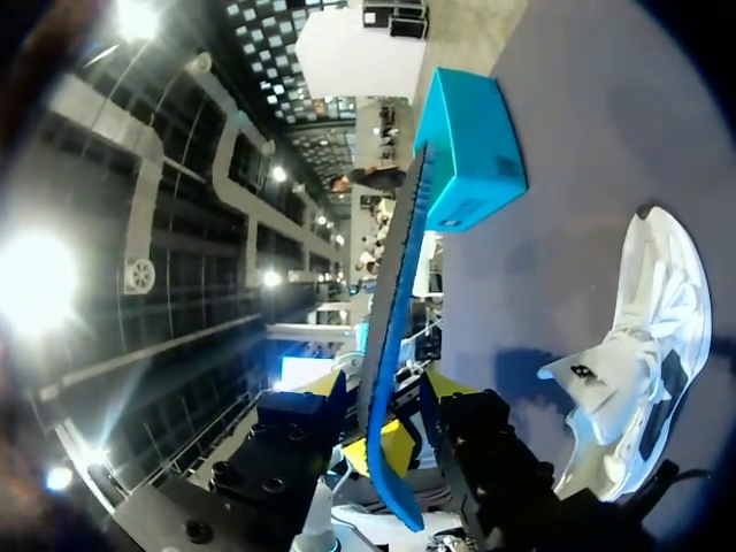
**How far into the scene is pixel (461, 222), counting from the camera? Use meters. Reply in plain English.**
Maybe 0.59 metres.

**Taking depth into account, what's the distance between pixel (461, 222) and pixel (553, 253)? Use meters. Reply in plain English.**
Close to 0.32 metres.

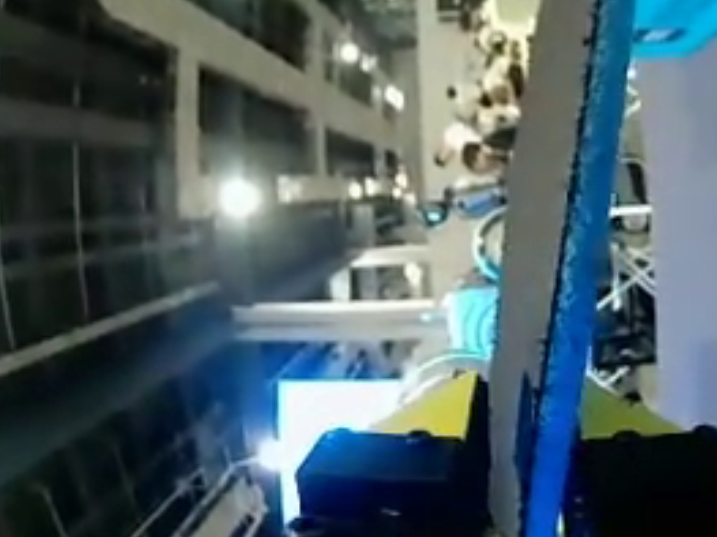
**How far into the scene is pixel (211, 508), counting from the camera? Use meters. Reply in plain English.**
Maybe 7.37 metres.

**Taking depth into account, what's the distance between pixel (194, 107) and pixel (99, 293)? Use meters. Reply in plain English.**
Close to 2.60 metres.

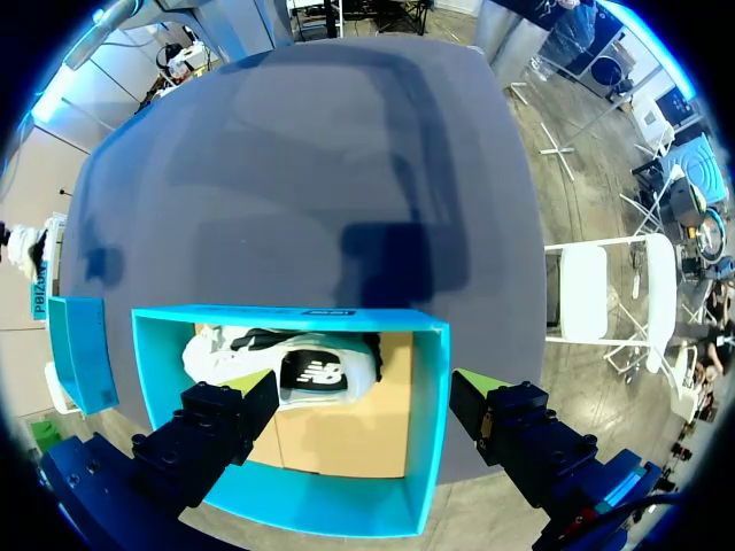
**How far into the scene is pixel (486, 471), counting from the camera? Use meters. Reply in plain English.**
Maybe 0.31 metres.

**Taking depth into account, what's the distance between pixel (322, 255) and pixel (486, 471)? Use meters. Reply in plain English.**
Close to 0.49 metres.

